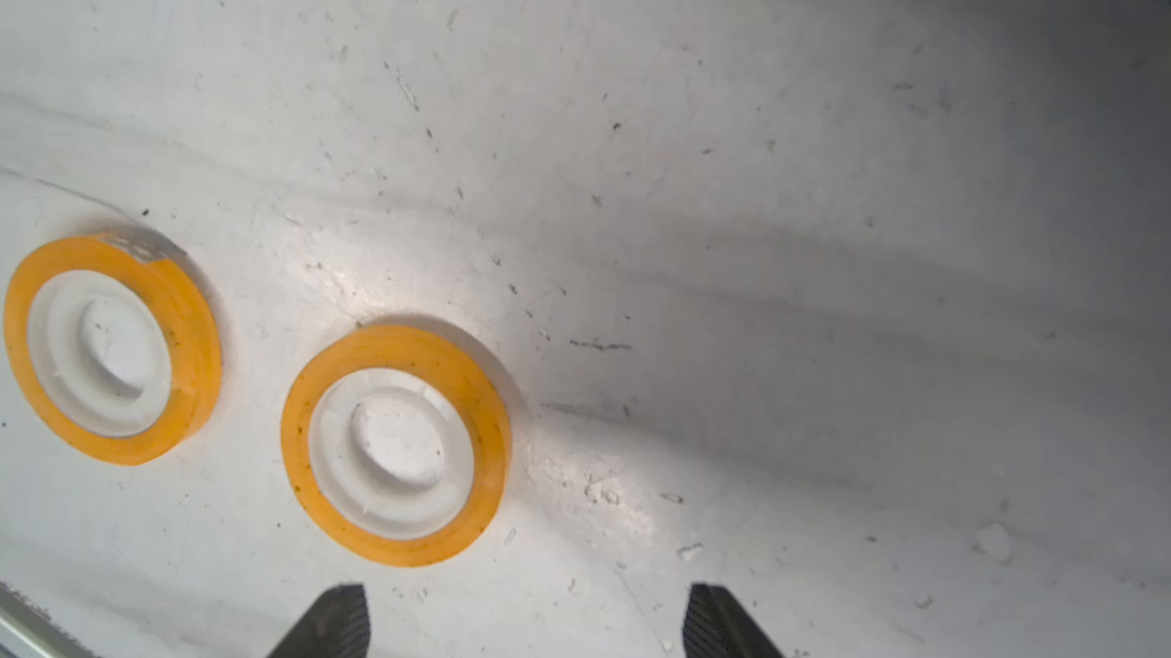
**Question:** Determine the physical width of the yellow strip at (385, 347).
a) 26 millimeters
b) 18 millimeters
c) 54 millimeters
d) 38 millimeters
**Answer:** c

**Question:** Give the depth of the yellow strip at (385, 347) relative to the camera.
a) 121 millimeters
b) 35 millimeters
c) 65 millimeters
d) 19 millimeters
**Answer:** a

